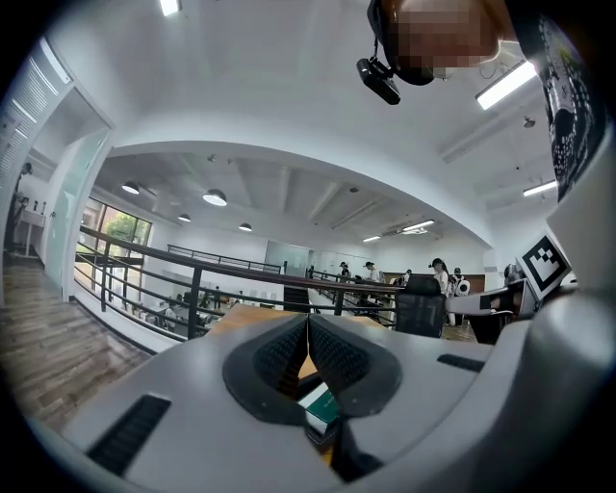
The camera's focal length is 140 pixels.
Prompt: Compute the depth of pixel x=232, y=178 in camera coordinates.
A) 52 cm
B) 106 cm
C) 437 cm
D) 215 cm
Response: C)

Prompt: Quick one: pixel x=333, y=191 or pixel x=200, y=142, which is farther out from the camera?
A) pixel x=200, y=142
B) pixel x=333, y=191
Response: B)

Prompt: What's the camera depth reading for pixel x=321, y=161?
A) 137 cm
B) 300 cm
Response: A)

